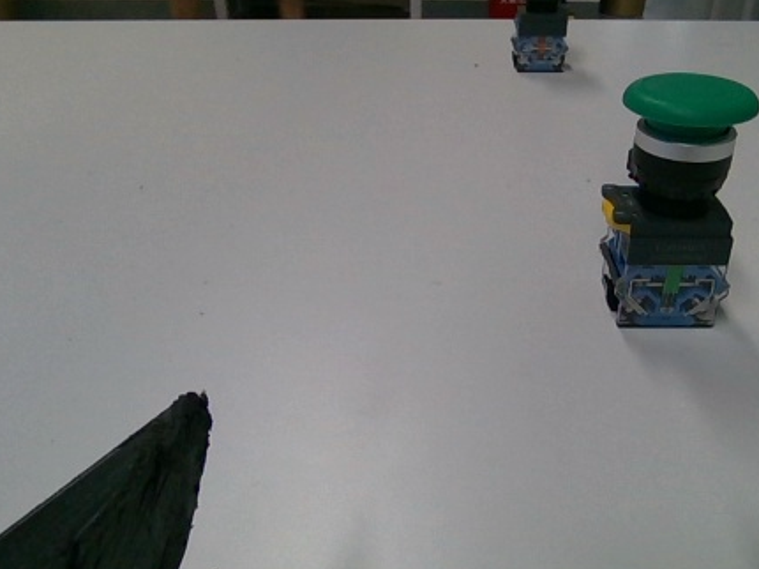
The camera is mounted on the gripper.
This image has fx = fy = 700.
Question: Someone ordered these by distance from the lens, farthest first: the red-capped button at (541, 7), then the green-capped button at (675, 205). Is that correct or wrong?
A) wrong B) correct
Answer: B

Question: Should the camera swing right or left to carry the green-capped button at (675, 205) away from the centre of the view?
A) left B) right
Answer: A

Question: If the arm drove the camera straight at either of the green-capped button at (675, 205) or the red-capped button at (541, 7) at the same speed, which would leave more time to stop before impact?
A) the green-capped button B) the red-capped button
Answer: B

Question: After turning this image 90 degrees to the right, is the green-capped button at (675, 205) in the top or bottom half?
A) top B) bottom
Answer: B

